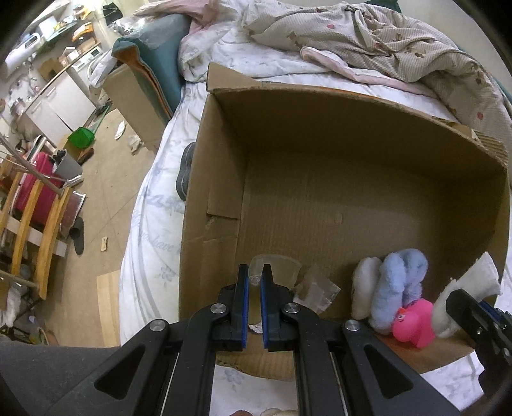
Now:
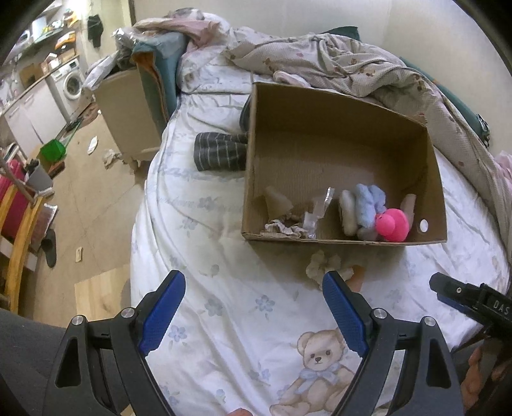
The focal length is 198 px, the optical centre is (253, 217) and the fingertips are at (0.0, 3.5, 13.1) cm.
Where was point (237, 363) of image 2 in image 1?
out of view
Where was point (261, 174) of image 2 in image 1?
[250, 223]
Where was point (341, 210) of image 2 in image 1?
[353, 290]
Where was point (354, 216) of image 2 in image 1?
[369, 304]
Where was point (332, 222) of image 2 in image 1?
[344, 295]
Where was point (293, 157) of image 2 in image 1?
[300, 194]
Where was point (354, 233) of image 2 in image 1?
[364, 318]
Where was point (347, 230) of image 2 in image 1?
[355, 315]
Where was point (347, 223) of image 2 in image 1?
[357, 308]
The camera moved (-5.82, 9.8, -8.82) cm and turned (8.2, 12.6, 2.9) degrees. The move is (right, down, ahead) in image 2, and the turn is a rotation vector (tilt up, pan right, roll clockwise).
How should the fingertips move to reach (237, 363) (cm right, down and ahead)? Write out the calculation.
In image 1: out of view, so can't triangulate
Estimated depth ≈ 18.0 cm
Right of the camera ≈ -1.8 cm
Down from the camera ≈ 16.6 cm
From the fingertips = (right, down, depth) − fingertips = (-1.8, 16.6, 18.0) − (0.0, 3.5, 13.1) = (-1.8, 13.1, 4.9) cm
Between the fingers? no
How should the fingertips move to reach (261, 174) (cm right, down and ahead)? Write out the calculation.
In image 1: (250, 223)
Lens distortion: small
Without the rotation = (250, 223) rotated by (-8.2, -12.6, -2.9) degrees = (206, 254)
Parallax in y = 254 − 174 = 80 px
Pixels from centre = 254 − 217 = 37 px
Depth = (focal length × move down − pixels from centre × move ahead) / parallax = (198 × 9.8 − 37 × (-8.82)) / 80 = (1940.4 − (-326.34)) / 80 = 2266.74 / 80 = 28.3 cm
Right of the camera = (x − centre x) × depth / focal length = (261 − 253) × 28.3 / 198 = 1.1 cm
Down from the camera = (y − centre y) × depth / focal length = (174 − 217) × 28.3 / 198 = -6.1 cm
From the fingertips = (right, down, depth) − fingertips = (1.1, -6.1, 28.3) − (0.0, 3.5, 13.1) = (1.1, -9.6, 15.2) cm
Between the fingers? no
